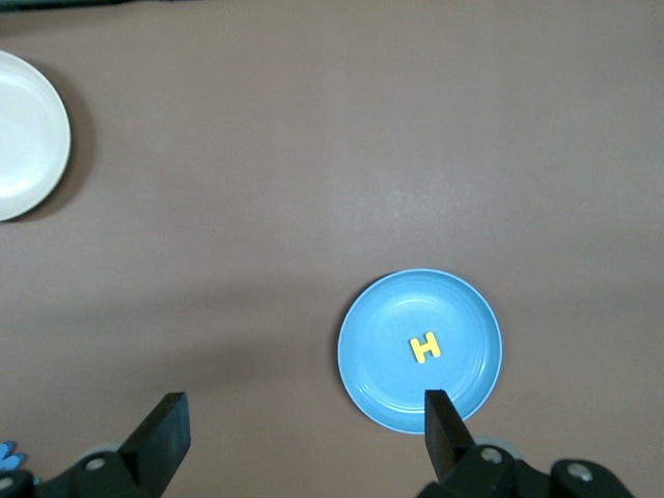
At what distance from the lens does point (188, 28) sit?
0.48 m

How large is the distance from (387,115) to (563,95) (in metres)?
0.23

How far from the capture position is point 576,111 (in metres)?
0.51

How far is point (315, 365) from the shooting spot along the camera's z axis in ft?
1.62

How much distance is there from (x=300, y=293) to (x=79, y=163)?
0.31m

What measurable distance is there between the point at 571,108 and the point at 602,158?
75 millimetres

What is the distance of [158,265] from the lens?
0.49 metres

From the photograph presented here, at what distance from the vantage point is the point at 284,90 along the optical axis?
1.613ft

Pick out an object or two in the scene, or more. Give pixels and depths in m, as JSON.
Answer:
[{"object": "plate", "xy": [380, 358], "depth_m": 0.492}]

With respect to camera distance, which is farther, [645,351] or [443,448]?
[645,351]

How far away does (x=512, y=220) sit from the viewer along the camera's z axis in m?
0.51

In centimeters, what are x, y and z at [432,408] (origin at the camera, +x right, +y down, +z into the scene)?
(3.3, 5.4, 13.6)

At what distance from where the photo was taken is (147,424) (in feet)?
0.41

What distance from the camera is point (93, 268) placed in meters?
0.48

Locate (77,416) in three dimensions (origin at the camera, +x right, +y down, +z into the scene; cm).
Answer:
(-31.3, 20.2, 48.3)

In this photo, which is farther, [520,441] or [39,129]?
[520,441]

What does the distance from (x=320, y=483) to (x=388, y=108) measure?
0.48m

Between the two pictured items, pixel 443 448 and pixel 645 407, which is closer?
pixel 443 448
